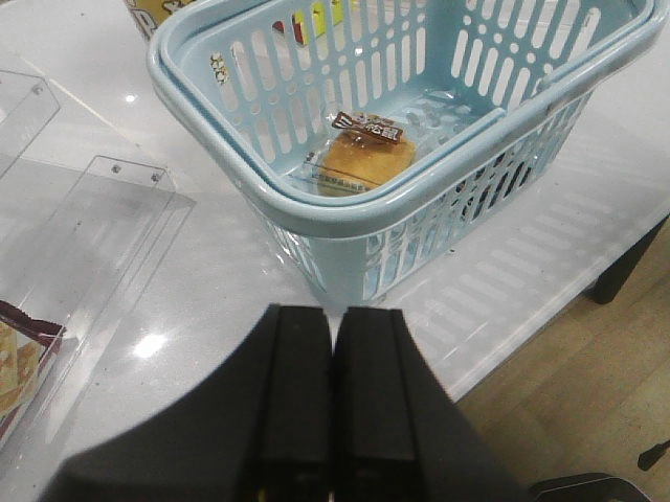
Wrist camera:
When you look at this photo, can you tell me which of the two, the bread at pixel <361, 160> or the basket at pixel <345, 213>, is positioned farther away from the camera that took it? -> The bread
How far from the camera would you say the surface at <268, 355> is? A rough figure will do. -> 9 cm
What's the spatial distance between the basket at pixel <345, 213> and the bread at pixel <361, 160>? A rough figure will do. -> 21 cm
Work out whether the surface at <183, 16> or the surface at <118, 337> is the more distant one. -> The surface at <118, 337>
